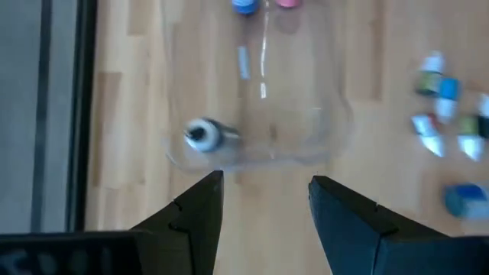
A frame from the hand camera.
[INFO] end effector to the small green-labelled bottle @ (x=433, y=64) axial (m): 0.226
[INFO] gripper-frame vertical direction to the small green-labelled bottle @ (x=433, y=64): up
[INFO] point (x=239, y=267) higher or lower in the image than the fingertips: lower
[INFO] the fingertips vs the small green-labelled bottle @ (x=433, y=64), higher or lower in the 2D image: lower
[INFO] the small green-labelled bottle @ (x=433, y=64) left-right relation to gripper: right
